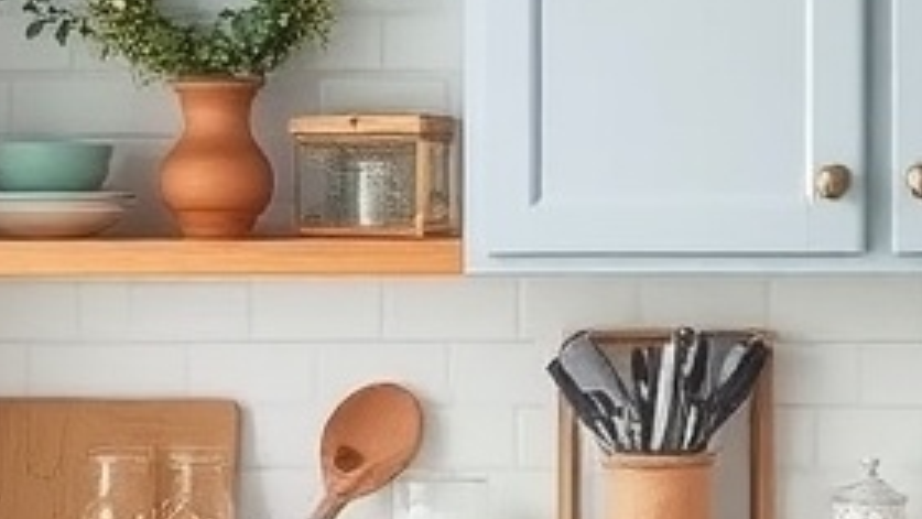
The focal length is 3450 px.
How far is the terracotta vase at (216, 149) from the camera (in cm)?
465.2
